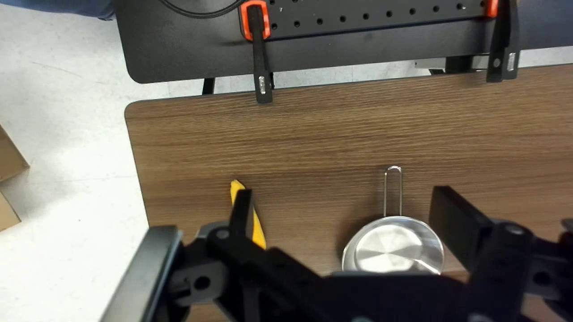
**What distance separates the bowl from the camera? Tell me briefly. Answer "N/A" if you can't see it.**
44.9cm from the camera.

**I need to know: is the spot at x=86, y=201 over 270cm from the camera?**
Nope

